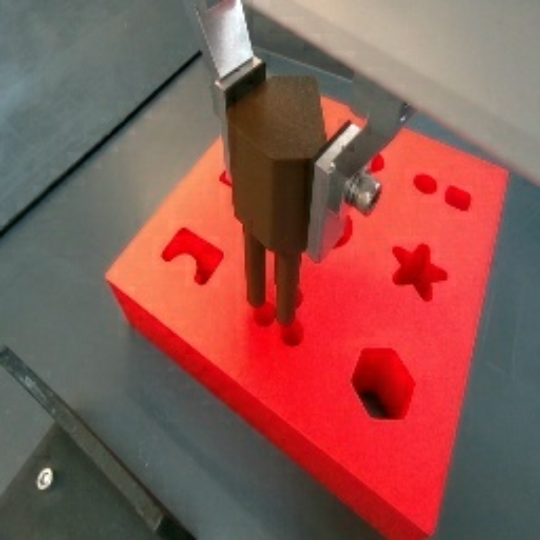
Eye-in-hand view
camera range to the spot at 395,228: 24.0 cm
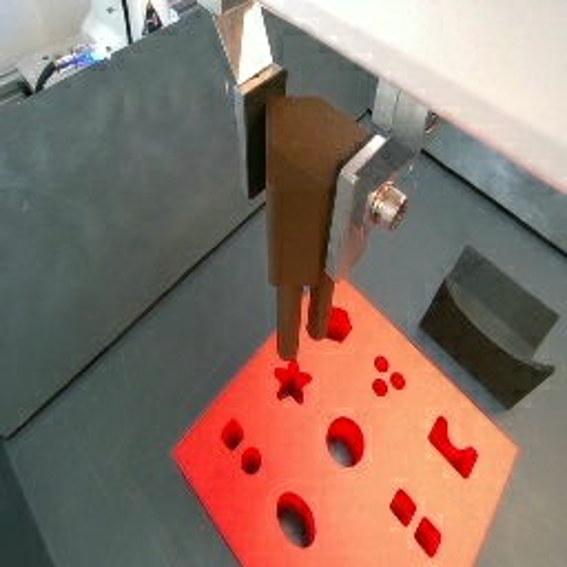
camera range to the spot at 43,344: 35.3 cm
